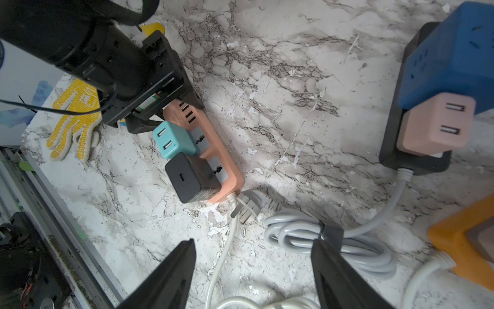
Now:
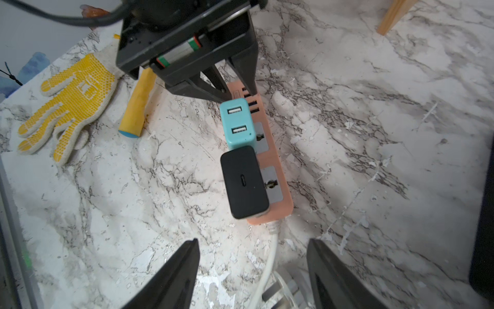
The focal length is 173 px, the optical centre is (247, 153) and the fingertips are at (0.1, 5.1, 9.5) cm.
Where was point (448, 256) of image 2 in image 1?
[370, 149]
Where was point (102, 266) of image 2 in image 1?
[132, 221]
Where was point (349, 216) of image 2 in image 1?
[298, 140]
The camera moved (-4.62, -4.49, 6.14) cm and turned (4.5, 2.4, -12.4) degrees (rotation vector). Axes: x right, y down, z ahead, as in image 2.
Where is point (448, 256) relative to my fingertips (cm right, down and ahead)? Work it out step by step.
Match in image 1: (370, 149)
Lens distortion: small
Corrected for the turn = (370, 149) rotated by (-4.5, -2.4, 12.4) degrees = (357, 188)
Shift in x = 357 − 448 = -91 px
Pixels from centre = 357 − 247 = 110 px
Depth = (focal length × move right − pixels from centre × move ahead) ÷ shift = (173 × (-4.62) − 110 × 6.14) ÷ (-91) = (-799.26 − 675.4) ÷ (-91) = -1474.66 ÷ (-91) = 16.2 cm
Right of the camera ≈ 18.8 cm
Down from the camera ≈ 9.1 cm
From the fingertips = (right, down, depth) − fingertips = (18.8, 9.1, 16.2) − (0.1, 5.1, 9.5) = (18.7, 4.0, 6.7) cm
If I closed now, would that point be between the fingertips? no
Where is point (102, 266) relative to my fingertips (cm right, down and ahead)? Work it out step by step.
Match in image 1: (132, 221)
Lens distortion: small
Corrected for the turn = (132, 221) rotated by (-4.5, -2.4, 12.4) degrees = (103, 210)
Shift in y = 210 − 266 = -56 px
Pixels from centre = 210 − 153 = 57 px
Depth = (focal length × move down − pixels from centre × move ahead) ÷ shift = (173 × (-4.49) − 57 × 6.14) ÷ (-56) = (-776.77 − 349.98) ÷ (-56) = -1126.75 ÷ (-56) = 20.1 cm
Right of the camera ≈ -17.0 cm
Down from the camera ≈ 12.3 cm
From the fingertips = (right, down, depth) − fingertips = (-17.0, 12.3, 20.1) − (0.1, 5.1, 9.5) = (-17.1, 7.2, 10.6) cm
If I closed now, would that point be between the fingertips? no
